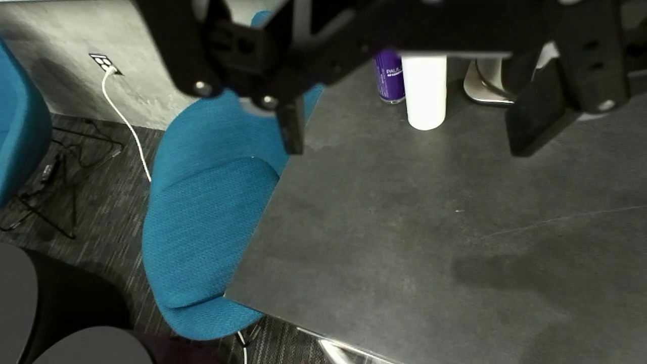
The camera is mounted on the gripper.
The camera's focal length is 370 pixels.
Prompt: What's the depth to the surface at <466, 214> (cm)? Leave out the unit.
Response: 43.9

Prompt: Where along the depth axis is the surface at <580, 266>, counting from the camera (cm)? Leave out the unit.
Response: 38.2

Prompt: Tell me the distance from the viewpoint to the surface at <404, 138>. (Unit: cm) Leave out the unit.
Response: 51.3

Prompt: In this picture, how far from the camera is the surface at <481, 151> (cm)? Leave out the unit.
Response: 47.1

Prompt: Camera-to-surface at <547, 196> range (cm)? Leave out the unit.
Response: 42.4

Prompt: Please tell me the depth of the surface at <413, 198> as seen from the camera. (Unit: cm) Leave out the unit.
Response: 46.8

